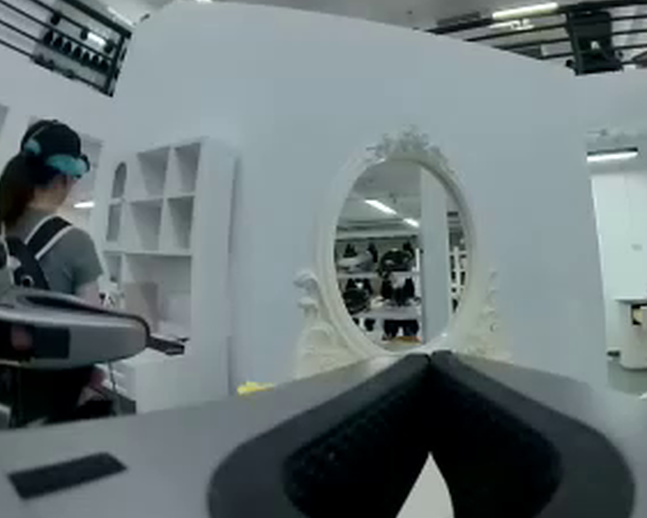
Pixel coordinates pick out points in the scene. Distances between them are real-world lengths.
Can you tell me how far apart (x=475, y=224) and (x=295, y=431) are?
104.8 cm

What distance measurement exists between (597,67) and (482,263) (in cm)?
285.0

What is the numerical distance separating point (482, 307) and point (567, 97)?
0.972 m

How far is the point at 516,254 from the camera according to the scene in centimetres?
121.7

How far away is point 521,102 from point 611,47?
7.767 ft

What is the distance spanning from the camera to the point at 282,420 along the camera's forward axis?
7.8cm

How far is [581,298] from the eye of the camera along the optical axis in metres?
1.101

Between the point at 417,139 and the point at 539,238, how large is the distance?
2.182 feet

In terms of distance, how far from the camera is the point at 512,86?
47.38 inches

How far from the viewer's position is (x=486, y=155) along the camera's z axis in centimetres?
126.2

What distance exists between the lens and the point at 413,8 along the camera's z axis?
4865 millimetres

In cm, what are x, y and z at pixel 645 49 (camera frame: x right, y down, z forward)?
(287.5, -185.0, 189.3)

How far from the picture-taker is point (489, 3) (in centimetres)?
441.4

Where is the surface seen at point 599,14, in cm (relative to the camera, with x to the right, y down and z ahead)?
(256.6, -231.6, 209.9)

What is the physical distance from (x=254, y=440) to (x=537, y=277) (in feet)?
4.530

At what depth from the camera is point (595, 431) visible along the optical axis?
0.056 meters

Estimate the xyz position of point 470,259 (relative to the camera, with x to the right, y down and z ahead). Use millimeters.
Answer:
(451, 11, 1023)

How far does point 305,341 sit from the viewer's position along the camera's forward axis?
35.16 inches
